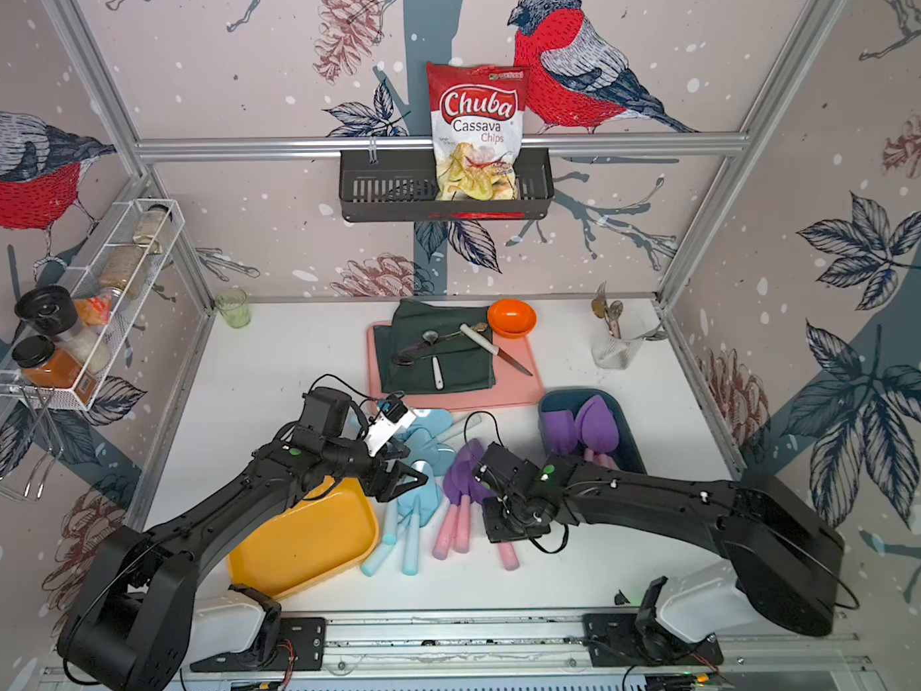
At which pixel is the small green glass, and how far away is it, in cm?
(232, 302), 118.6 cm
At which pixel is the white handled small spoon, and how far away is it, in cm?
(437, 373), 107.3 cm
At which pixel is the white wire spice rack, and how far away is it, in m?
(90, 319), 0.696 m
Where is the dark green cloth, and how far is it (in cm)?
(425, 351), 112.1 cm
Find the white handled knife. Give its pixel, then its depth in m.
(467, 331), 1.139 m
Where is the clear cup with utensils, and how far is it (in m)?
(608, 347), 1.033 m
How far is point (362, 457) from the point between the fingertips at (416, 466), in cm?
11.8
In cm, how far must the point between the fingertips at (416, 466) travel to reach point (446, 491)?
13.3
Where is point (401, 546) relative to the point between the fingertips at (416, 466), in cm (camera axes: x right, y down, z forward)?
-2.5, 14.6, 3.1
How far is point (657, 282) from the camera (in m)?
1.255
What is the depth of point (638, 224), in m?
1.148
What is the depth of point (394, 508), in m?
0.856
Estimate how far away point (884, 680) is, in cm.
71.7
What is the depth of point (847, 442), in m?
0.761
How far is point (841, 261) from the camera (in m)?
0.757
